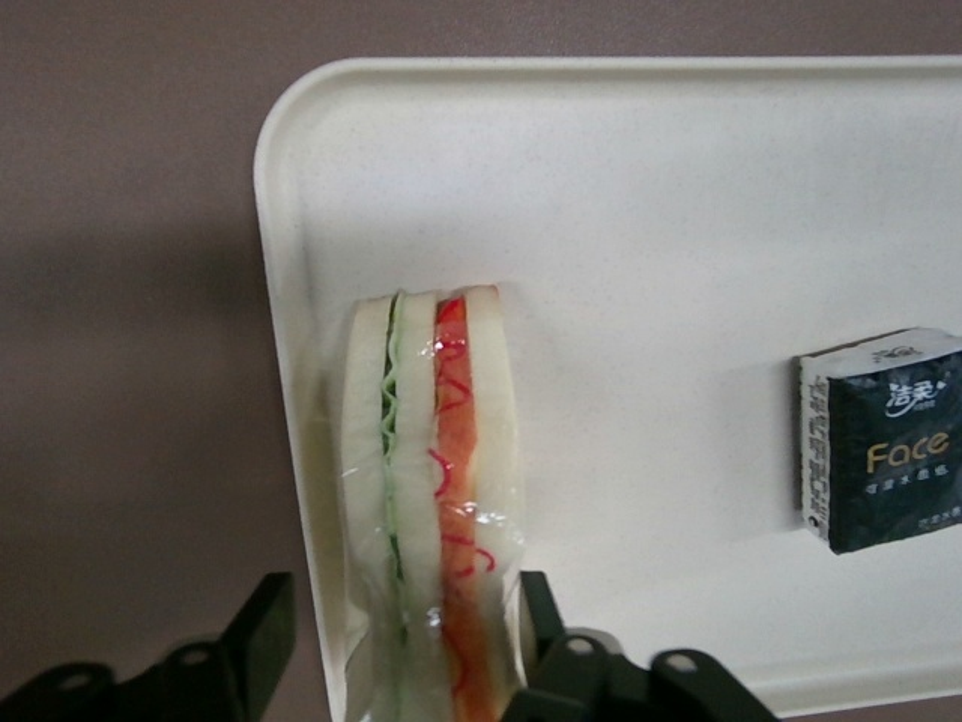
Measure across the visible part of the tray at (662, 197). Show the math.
True size: about 22.0 cm
Edges: (607, 59), (610, 632)
Size in pixels = sqrt((610 - 607)^2 + (632 - 59)^2) = 573 px
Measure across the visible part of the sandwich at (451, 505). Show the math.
True size: about 4.7 cm
Edges: (339, 510), (523, 502)
Size in pixels = sqrt((523 - 339)^2 + (510 - 502)^2) = 184 px
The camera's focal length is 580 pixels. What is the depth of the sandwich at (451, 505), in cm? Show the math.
Distance from the camera = focal length * true size / size in pixels = 580 * 4.7 / 184 = 14.8 cm
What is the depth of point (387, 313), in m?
0.171
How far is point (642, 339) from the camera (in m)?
0.211
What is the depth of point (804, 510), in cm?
23.6
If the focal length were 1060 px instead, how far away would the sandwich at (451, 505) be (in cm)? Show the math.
Distance from the camera = focal length * true size / size in pixels = 1060 * 4.7 / 184 = 27.1 cm
